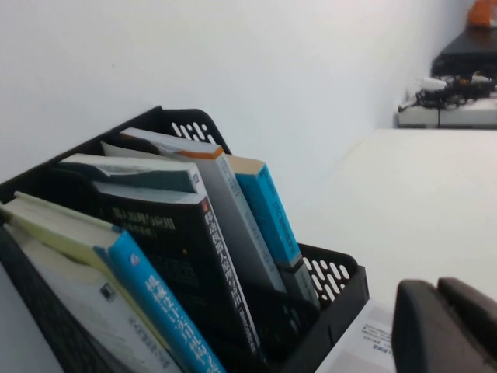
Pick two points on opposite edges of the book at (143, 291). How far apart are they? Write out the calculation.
Real span: about 18.1 cm
Edge pixels: (38, 198), (212, 352)
Span in pixels = sqrt((212 - 38)^2 + (352 - 198)^2) = 232 px
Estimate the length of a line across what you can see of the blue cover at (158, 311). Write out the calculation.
Real span: about 2.1 cm
Edge pixels: (149, 318), (175, 299)
Span in pixels = sqrt((175 - 149)^2 + (318 - 299)^2) = 32 px
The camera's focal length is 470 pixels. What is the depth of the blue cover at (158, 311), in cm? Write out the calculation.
Distance = focal length * real span / span in pixels = 470 * 2.1 / 32 = 30.8 cm
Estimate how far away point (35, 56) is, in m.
0.479
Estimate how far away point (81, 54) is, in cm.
51.6
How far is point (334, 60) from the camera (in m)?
0.901
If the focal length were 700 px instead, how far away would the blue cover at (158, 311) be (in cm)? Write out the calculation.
Distance = focal length * real span / span in pixels = 700 * 2.1 / 32 = 45.9 cm
